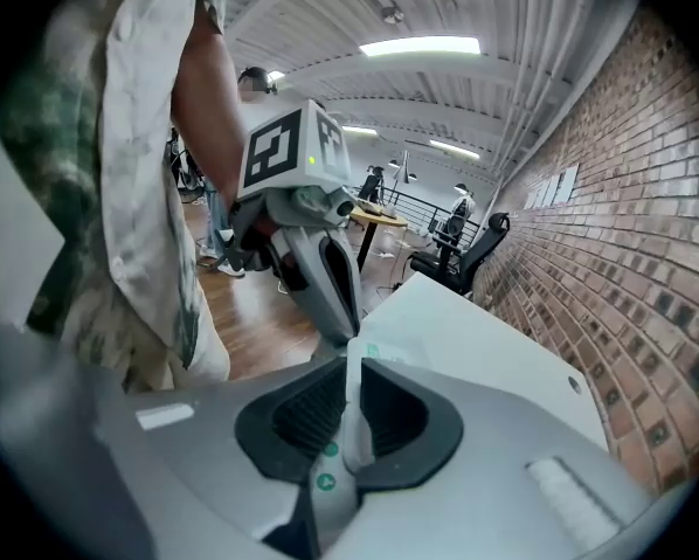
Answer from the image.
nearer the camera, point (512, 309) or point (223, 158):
point (223, 158)
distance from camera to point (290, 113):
0.10 meters
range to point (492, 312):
1.15 meters
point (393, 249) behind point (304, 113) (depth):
2.81 meters
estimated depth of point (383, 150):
4.09 meters
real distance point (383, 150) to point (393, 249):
3.27 meters
